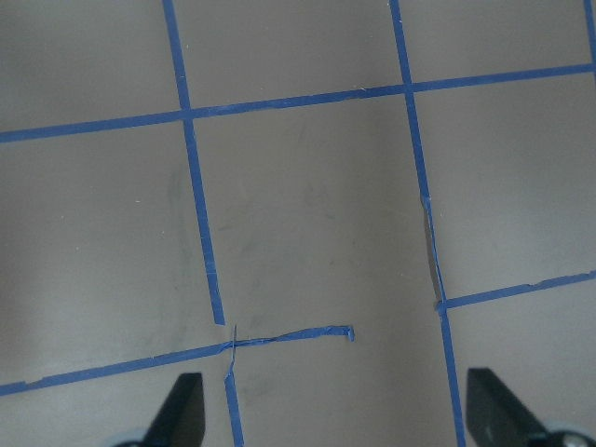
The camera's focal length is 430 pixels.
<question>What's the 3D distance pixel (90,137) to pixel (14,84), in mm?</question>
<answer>roughly 85 millimetres</answer>
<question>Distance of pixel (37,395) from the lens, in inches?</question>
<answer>roughly 16.2 inches</answer>
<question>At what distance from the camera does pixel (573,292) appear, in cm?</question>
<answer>roughly 49.1 centimetres</answer>
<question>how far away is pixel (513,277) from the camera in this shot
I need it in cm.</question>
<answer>roughly 48.1 centimetres</answer>
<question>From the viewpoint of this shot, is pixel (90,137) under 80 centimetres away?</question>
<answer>yes</answer>
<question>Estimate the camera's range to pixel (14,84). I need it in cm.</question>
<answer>roughly 40.8 centimetres</answer>
